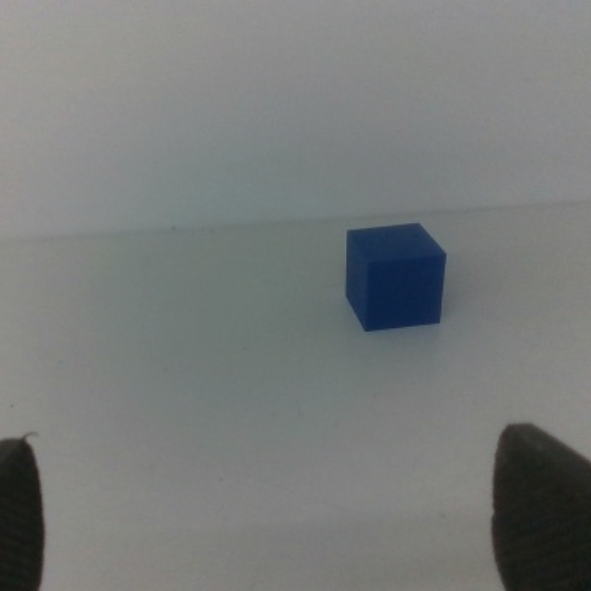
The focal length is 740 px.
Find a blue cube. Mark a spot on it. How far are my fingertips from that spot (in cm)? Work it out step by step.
Where the fingertips would meet: at (267, 489), depth ≈ 11.9 cm
Blue cube: at (394, 255), depth ≈ 45.4 cm
Forward = object depth - fingertip depth = 45.4 - 11.9 = 33.5 cm
Right of the fingertips ≈ 8.9 cm
Down from the fingertips ≈ -5.6 cm
Straight-line distance = √(forward² + right² + down²) = √(33.5² + 8.9² + (-5.6)²) = 35.1 cm
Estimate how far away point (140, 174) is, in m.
0.602
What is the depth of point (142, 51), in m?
0.556
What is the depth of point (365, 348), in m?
0.458
